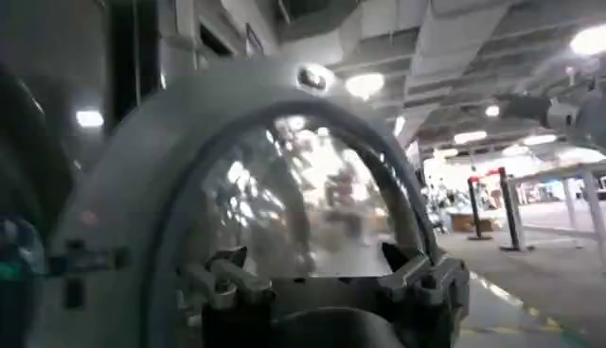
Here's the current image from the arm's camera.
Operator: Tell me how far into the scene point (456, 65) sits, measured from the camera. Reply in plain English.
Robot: The depth of point (456, 65) is 21ft.
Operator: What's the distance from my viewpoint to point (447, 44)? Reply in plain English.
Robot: In camera coordinates, point (447, 44) has a depth of 18ft.
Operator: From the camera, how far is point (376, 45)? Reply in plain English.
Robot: From the lens, point (376, 45) is about 21ft away.
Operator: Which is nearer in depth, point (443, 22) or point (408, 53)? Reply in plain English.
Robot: Of point (443, 22) and point (408, 53), the one in front from the camera's view is point (443, 22).
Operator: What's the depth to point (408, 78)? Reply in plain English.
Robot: Point (408, 78) sits 23ft from the camera.
